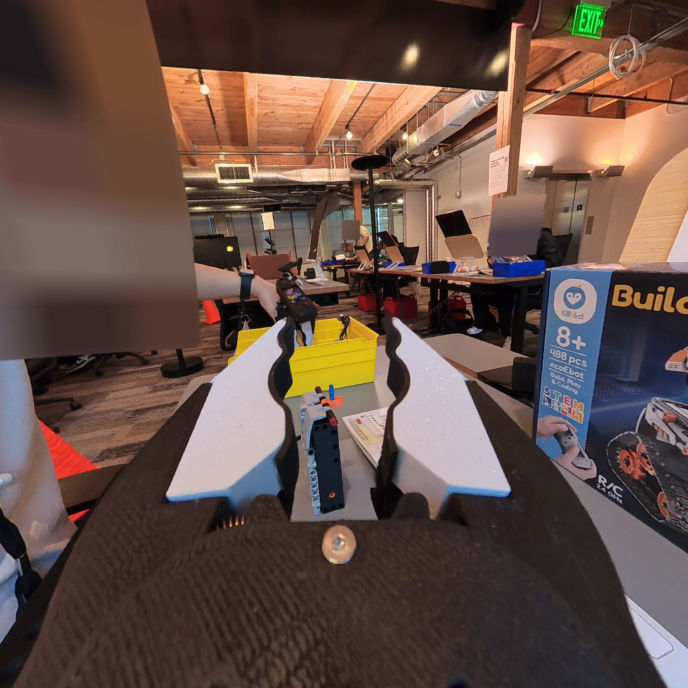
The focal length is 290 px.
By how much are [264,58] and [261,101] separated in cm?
304.9

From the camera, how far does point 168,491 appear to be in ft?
0.204

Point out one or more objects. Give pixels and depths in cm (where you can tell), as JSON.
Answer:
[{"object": "counter", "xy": [610, 536]}, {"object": "black-and-grey block", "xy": [323, 458], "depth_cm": 28.2}]

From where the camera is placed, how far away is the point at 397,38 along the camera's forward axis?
2.437 metres

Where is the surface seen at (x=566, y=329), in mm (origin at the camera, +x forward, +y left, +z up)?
(298, -230, 15)

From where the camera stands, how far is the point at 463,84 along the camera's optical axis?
2.699 meters

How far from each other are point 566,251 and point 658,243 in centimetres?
284.4

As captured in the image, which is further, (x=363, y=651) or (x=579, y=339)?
(x=579, y=339)

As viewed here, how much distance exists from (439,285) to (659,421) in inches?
111.61

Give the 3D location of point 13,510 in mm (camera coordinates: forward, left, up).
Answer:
(270, 309, -156)

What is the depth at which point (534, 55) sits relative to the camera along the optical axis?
3.724m

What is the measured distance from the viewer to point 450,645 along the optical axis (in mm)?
40

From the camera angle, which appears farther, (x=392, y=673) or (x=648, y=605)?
(x=648, y=605)

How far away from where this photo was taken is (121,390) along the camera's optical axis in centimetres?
247.2

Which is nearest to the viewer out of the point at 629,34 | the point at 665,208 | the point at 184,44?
the point at 665,208

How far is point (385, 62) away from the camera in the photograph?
246.1 cm

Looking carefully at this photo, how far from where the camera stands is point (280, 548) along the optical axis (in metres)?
0.050

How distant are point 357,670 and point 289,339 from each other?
0.340 ft
